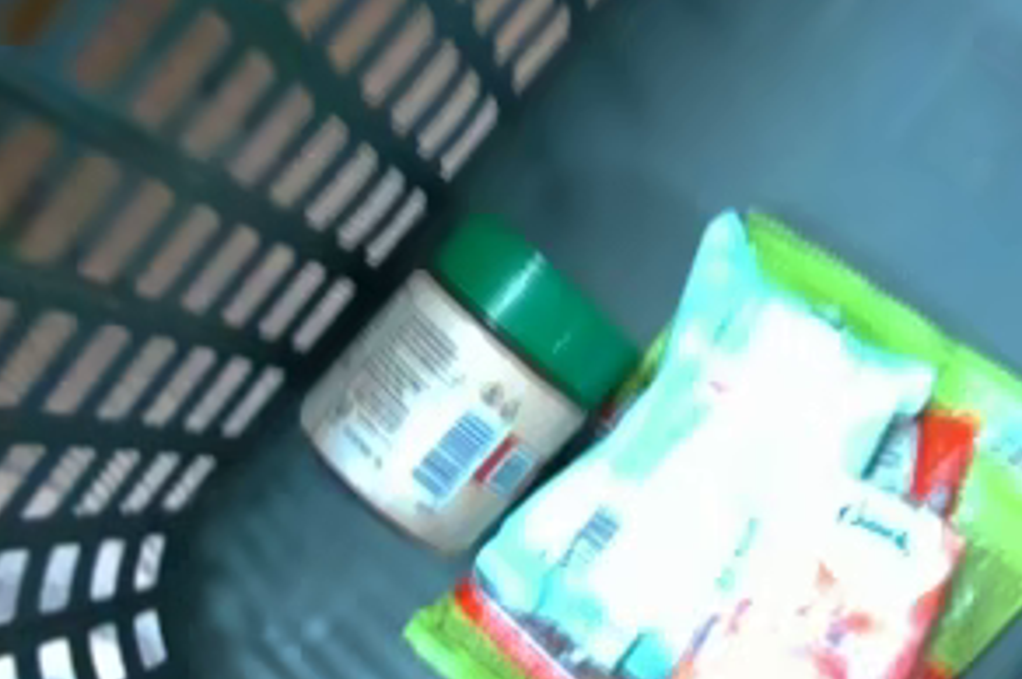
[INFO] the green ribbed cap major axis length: 0.062 m
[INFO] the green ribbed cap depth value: 0.313 m
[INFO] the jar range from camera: 0.309 m
